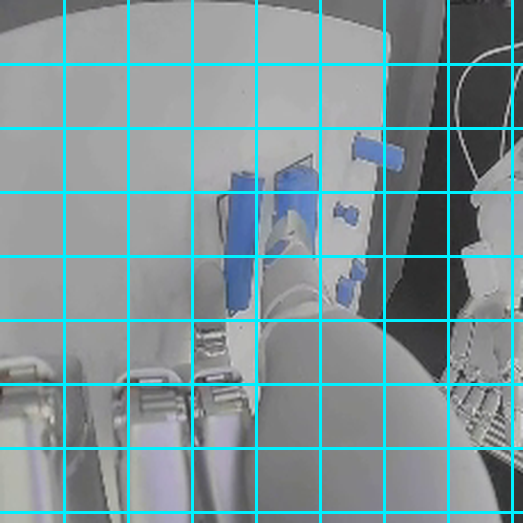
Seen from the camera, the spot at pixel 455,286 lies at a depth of 814 mm.
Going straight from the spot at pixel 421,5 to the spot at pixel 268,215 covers 420 mm.
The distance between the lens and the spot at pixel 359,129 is 270 mm.
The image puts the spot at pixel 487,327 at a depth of 297 mm.
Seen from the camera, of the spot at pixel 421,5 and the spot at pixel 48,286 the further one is the spot at pixel 421,5.
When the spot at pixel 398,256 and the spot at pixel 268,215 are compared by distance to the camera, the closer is the spot at pixel 268,215.
